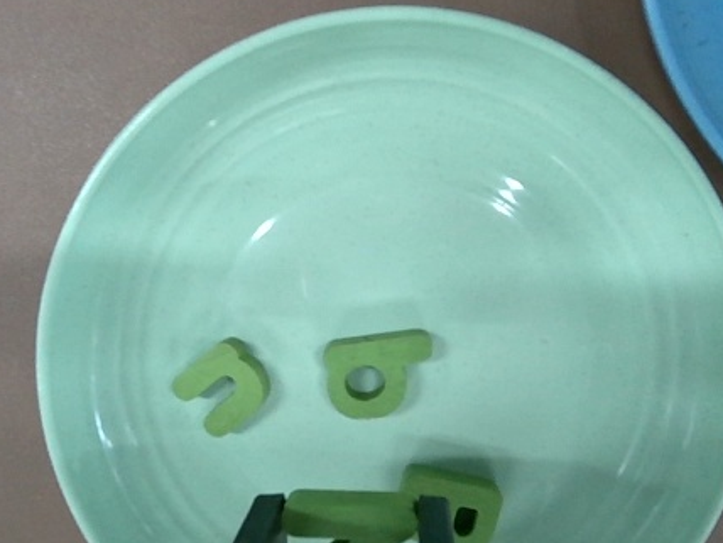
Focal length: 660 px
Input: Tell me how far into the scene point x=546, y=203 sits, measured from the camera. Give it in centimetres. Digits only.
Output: 19.2
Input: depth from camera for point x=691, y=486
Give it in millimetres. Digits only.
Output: 180
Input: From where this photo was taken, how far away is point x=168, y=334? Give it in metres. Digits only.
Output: 0.199
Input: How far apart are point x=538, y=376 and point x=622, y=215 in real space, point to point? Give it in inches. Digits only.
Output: 2.1
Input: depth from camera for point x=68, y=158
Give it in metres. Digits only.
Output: 0.204
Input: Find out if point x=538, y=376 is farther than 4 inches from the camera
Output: yes
